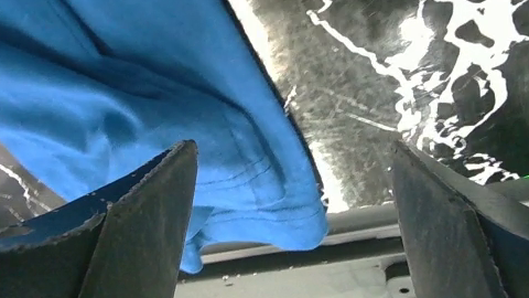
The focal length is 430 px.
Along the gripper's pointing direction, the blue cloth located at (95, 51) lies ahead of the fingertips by 4.9 centimetres.
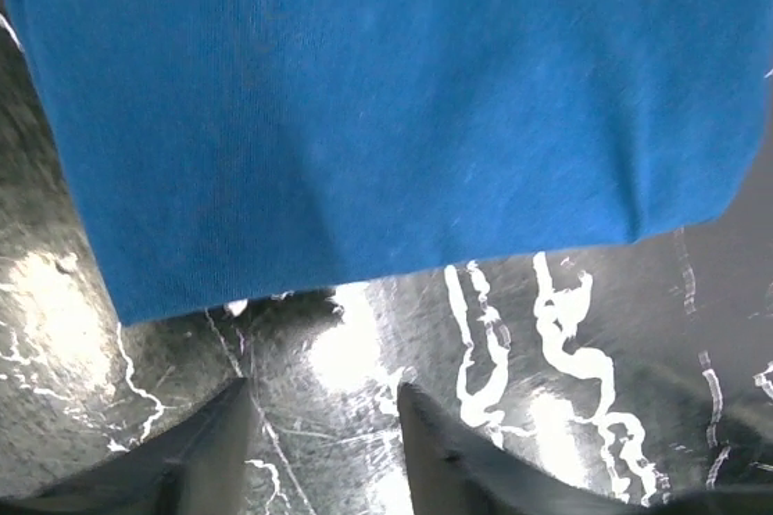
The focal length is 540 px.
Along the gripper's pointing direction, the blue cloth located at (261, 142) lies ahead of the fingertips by 3.8 centimetres.
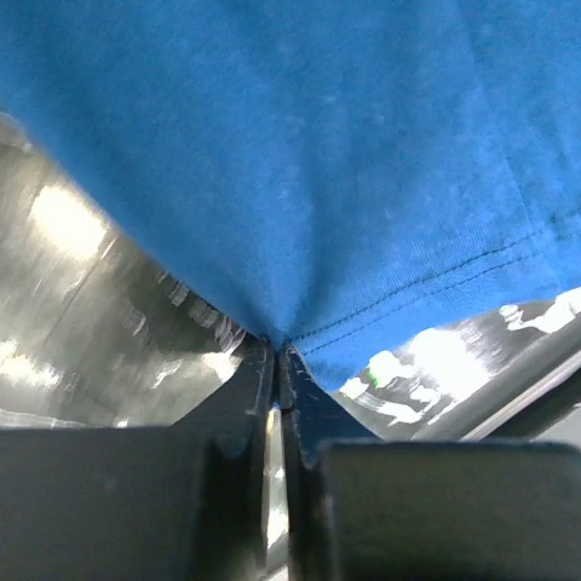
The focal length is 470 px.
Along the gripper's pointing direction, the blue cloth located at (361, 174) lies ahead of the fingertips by 2.5 centimetres.
